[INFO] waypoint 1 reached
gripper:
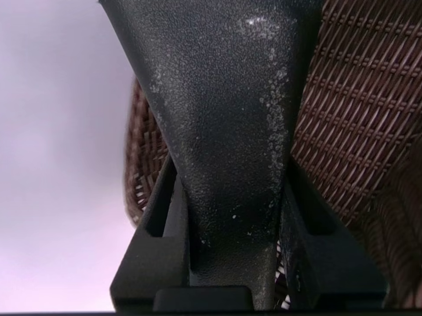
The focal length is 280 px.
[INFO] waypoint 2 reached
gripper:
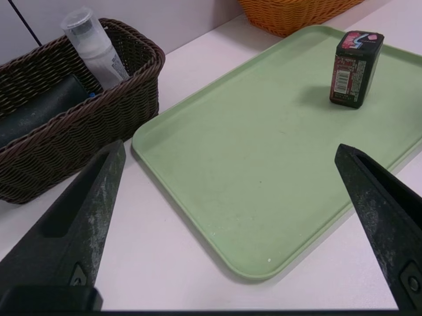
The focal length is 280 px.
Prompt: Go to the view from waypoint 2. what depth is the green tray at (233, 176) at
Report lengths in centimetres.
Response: Roughly 33.4 centimeters.

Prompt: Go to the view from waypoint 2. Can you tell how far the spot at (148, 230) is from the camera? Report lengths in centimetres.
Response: About 31.1 centimeters.

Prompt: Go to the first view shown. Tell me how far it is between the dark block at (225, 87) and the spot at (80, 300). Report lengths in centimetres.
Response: Looks like 32.3 centimeters.

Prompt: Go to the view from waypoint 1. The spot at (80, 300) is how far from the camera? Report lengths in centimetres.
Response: Maybe 30.1 centimeters.

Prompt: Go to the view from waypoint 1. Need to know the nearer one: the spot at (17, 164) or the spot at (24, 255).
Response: The spot at (17, 164), I think.

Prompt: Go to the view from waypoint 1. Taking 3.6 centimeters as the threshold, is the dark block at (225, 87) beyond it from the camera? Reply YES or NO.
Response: YES.

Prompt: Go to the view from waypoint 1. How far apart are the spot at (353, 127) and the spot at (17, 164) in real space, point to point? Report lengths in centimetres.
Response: My estimate is 22.0 centimeters.

